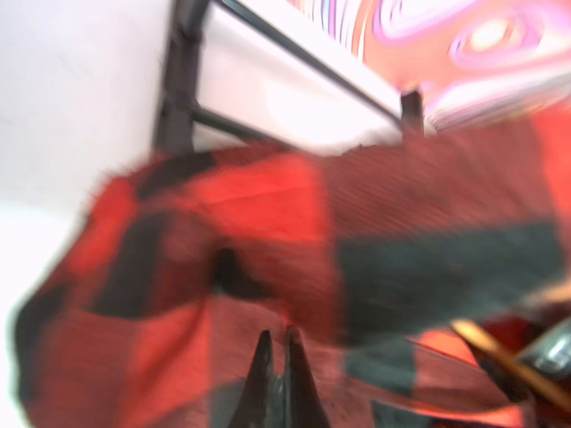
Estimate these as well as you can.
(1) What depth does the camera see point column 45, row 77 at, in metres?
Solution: It's roughly 0.190 m from the lens.
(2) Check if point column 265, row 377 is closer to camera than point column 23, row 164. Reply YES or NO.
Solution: YES
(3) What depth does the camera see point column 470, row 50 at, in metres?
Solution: Looks like 0.564 m.
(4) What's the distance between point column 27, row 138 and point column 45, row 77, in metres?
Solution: 0.055 m
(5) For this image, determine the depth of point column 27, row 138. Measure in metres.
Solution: Point column 27, row 138 sits about 0.178 m away.
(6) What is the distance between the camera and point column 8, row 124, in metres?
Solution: 0.172 m.
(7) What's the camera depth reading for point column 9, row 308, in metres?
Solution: That's 0.162 m.
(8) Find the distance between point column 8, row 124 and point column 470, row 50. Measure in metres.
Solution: Just about 0.793 m.
